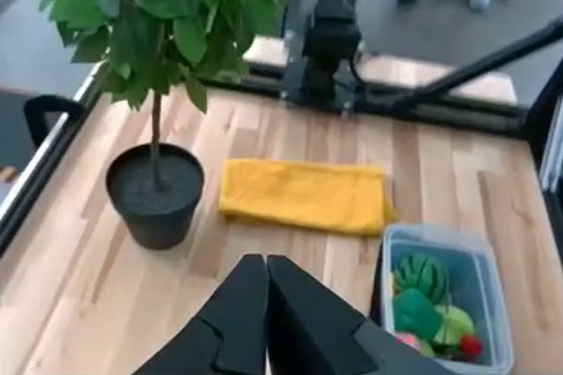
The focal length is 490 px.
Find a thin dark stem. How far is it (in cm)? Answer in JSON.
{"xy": [155, 150], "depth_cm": 58.7}
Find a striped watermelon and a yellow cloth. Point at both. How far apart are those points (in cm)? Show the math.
Striped watermelon: pixel (423, 273), depth ~ 56.8 cm
Yellow cloth: pixel (324, 197), depth ~ 71.4 cm
Offset across the image ~ 12.3 cm
Depth offset = 71.4 - 56.8 = 14.6 cm
Total distance = sqrt(offset across the image**2 + depth offset**2) = sqrt(12.3**2 + 14.6**2) = 19.1 cm
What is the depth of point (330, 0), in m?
0.752
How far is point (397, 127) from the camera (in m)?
0.836
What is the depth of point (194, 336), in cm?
6.9
